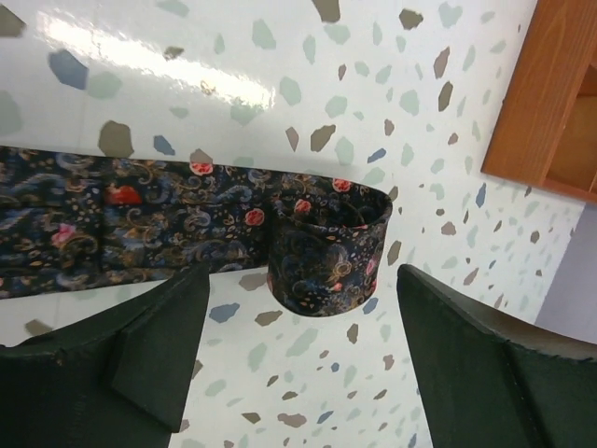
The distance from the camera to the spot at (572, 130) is 33 centimetres.
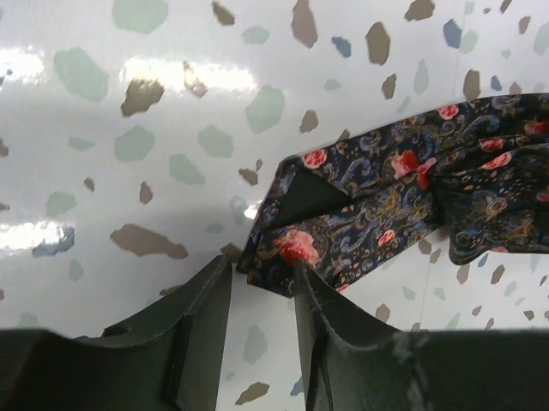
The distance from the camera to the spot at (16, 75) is 11 centimetres.
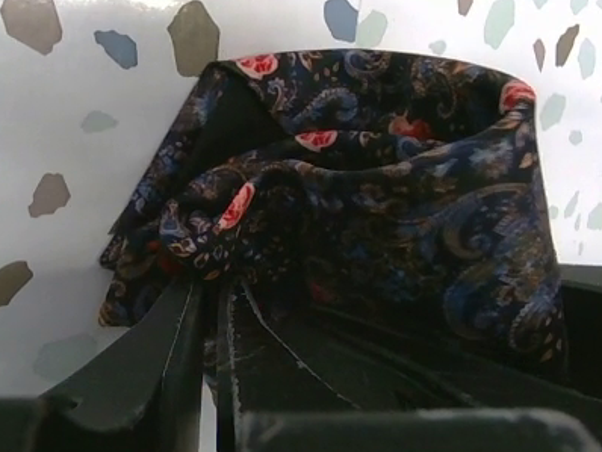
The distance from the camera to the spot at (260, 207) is 13 centimetres.
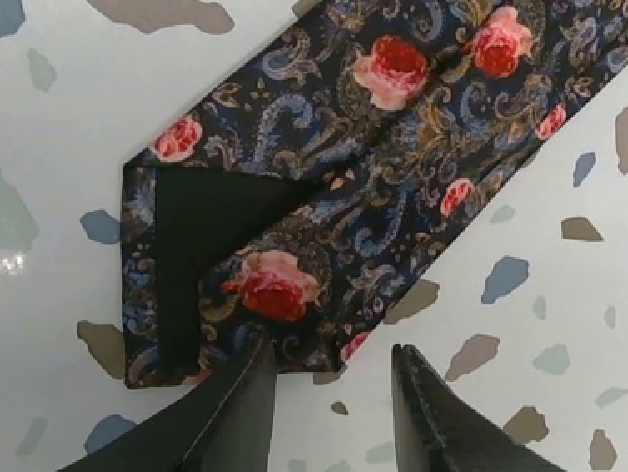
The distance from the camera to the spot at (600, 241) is 21 centimetres.
